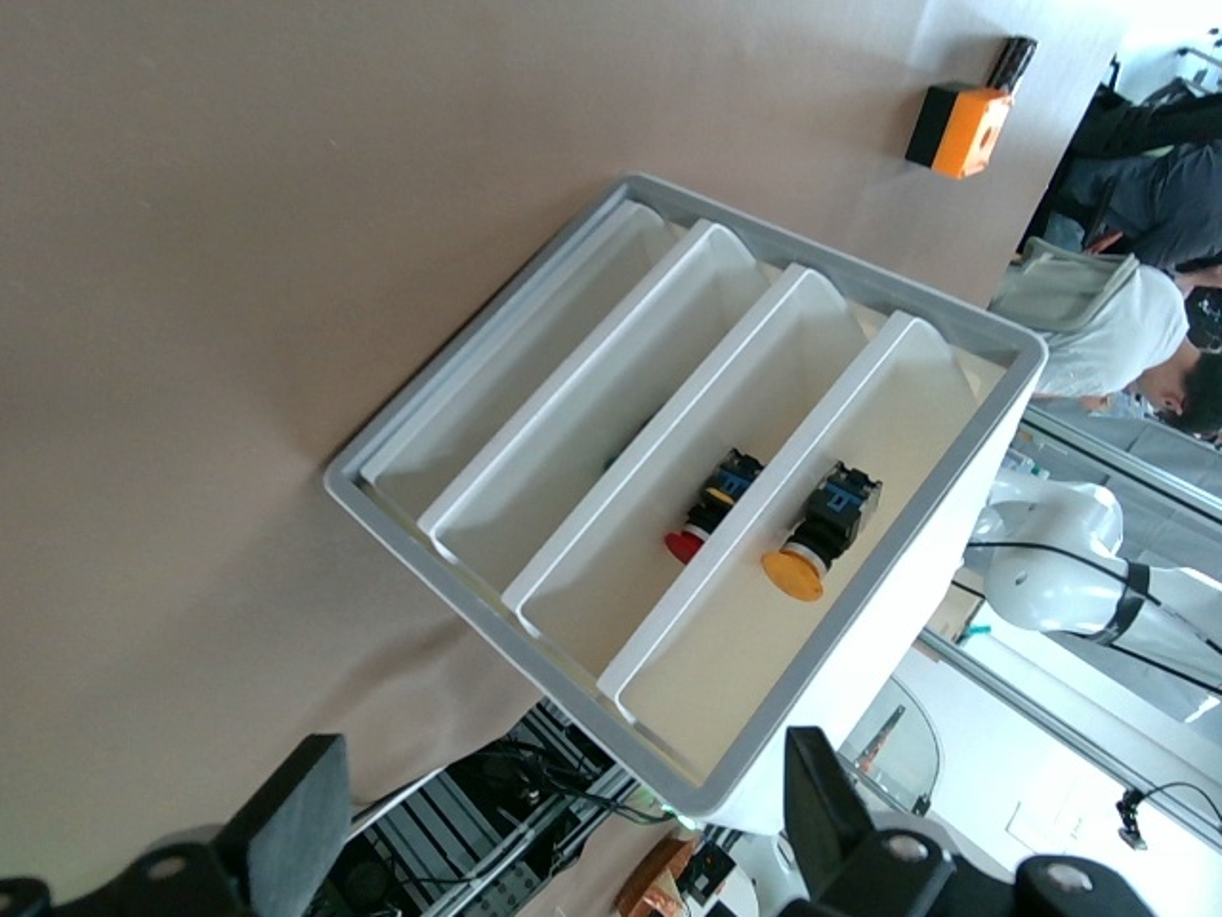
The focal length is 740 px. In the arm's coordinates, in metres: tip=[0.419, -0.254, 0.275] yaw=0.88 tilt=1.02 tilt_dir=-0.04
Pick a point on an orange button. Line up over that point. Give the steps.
Orange button: at (818, 539)
Where the gripper would land: (101, 267)
Offset right in the picture ~ 0.220 m
Offset up in the picture ~ -0.179 m
Picture right, in the arm's axes = (cos(yaw), sin(yaw)) = (cos(0.88), sin(0.88)) = (0.637, 0.771)
Picture up, in the arm's axes = (-sin(yaw), cos(yaw)) = (-0.771, 0.637)
Move = offset right * picture right + offset up * picture up = 0.220 * (0.637, 0.771) + (-0.179) * (-0.771, 0.637) = (0.278, 0.056) m
New position = tip + move = (0.419, -0.254) + (0.278, 0.056) = (0.697, -0.198) m
Length of the move = sqrt(0.278**2 + 0.056**2) = 0.284 m
Lined up before moving (within 0.02 m)? 0.284 >= 0.02, so no
